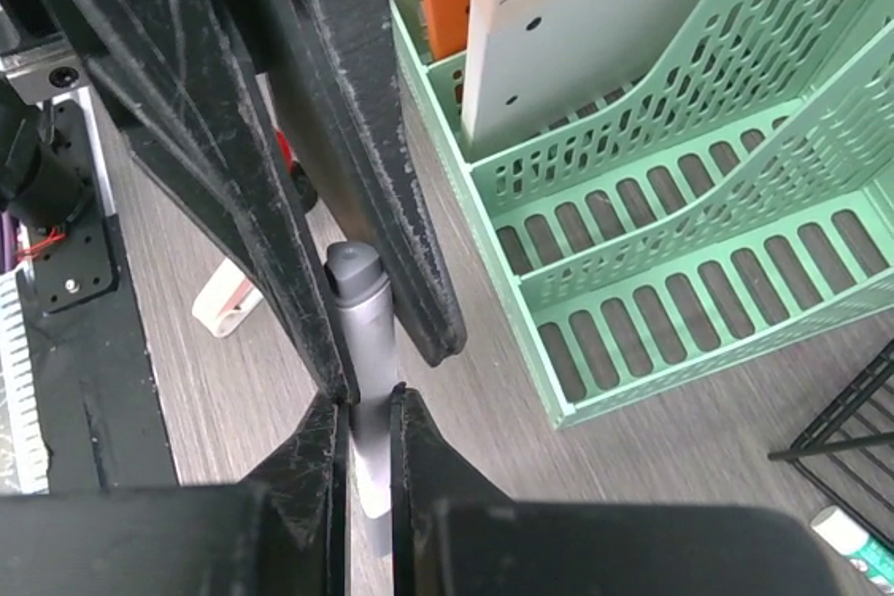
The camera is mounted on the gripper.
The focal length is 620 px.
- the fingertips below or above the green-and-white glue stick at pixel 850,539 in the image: above
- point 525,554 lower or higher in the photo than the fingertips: lower
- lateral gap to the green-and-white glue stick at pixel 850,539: right: 0.028 m
